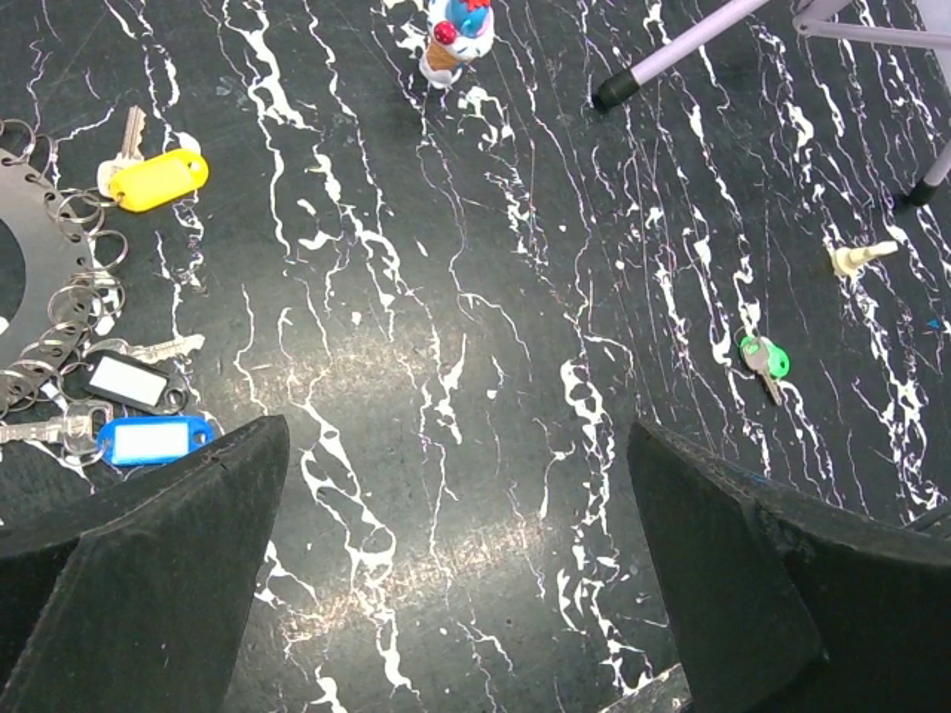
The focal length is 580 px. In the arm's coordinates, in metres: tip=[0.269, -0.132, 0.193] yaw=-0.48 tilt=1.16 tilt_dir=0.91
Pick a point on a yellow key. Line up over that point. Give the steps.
Yellow key: pixel (173, 174)
Spot straight below the gripper: (330, 471)
Error right in the image ≈ -0.092 m
Error up in the image ≈ 0.146 m
Image right, in the arm's axes = (cos(yaw), sin(yaw)) = (cos(-0.48), sin(-0.48)) = (0.887, -0.462)
Image up, in the arm's axes = (-sin(yaw), cos(yaw)) = (0.462, 0.887)
Move = error right × image right + error up × image up = -0.092 × (0.887, -0.462) + 0.146 × (0.462, 0.887) = (-0.014, 0.172) m
Target = tip + move = (0.269, -0.132) + (-0.014, 0.172) = (0.255, 0.040) m
Distance to move = √((-0.014)² + 0.172²) = 0.173 m
Lined up already (within 0.02 m)? 0.173 ≥ 0.02, so no
